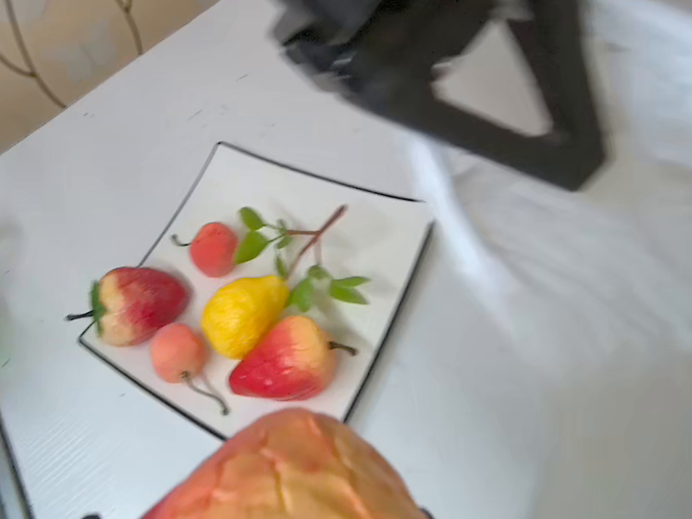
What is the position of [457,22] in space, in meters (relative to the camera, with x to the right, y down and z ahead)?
(0.026, -0.056, 0.136)

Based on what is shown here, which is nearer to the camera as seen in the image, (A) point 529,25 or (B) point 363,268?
(A) point 529,25

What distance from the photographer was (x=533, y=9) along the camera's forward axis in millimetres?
150

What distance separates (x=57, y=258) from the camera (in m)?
0.459

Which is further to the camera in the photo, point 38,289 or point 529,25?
point 38,289

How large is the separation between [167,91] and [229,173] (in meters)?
0.173

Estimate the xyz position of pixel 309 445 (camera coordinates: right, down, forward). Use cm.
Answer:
(-0.6, 2.5, 7.7)

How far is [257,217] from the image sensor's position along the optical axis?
1.431ft

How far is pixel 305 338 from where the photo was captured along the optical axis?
12.99 inches

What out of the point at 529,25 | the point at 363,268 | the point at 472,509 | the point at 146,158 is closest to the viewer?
the point at 529,25

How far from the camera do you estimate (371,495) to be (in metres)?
0.073

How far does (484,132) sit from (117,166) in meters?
0.459

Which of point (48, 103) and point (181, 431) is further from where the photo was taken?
point (48, 103)

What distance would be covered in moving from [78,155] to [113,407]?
0.957 feet

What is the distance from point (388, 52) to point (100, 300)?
0.303 m

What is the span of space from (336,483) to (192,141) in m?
0.496

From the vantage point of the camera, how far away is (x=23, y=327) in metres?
0.424

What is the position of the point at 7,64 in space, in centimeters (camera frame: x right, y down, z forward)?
(-41.6, -22.6, 56.8)

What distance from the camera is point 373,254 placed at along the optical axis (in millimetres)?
414

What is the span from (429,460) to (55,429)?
27.8cm

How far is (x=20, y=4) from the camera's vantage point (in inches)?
21.44

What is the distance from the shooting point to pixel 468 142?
0.506ft

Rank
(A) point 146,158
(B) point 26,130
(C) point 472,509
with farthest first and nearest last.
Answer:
(B) point 26,130 → (A) point 146,158 → (C) point 472,509
